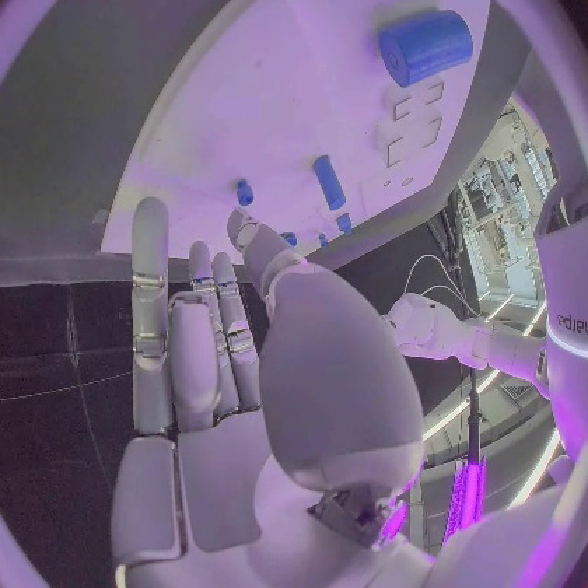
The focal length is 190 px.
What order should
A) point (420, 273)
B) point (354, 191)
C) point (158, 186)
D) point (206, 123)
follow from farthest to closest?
point (420, 273), point (354, 191), point (158, 186), point (206, 123)

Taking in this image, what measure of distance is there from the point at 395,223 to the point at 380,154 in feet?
1.271

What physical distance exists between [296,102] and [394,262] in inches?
30.99

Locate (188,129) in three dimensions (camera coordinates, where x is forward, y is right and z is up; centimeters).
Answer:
(8.7, -6.2, 8.1)

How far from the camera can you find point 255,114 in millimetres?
101

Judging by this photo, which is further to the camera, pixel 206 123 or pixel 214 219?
pixel 214 219

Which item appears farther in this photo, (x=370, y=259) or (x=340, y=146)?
(x=370, y=259)

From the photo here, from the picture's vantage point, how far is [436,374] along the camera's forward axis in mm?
1096

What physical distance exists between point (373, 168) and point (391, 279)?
65.4 cm

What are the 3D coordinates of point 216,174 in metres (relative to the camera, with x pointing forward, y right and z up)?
(0.127, -0.059, 0.075)

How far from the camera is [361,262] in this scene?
824 millimetres

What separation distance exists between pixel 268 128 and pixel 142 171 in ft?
0.312

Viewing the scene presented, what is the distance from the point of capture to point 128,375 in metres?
0.530

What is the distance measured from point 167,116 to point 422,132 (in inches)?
8.65

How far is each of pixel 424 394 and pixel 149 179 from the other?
157.4 centimetres

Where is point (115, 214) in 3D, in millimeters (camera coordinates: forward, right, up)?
(113, -154, 57)

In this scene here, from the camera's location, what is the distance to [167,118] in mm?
73

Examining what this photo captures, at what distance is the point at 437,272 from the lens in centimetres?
68.9

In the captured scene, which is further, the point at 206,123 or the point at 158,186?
the point at 158,186

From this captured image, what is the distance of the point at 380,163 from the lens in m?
0.204

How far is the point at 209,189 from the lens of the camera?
0.137 meters

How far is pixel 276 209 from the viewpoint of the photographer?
0.216 meters

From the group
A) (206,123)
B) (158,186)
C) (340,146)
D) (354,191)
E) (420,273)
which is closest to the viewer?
(206,123)
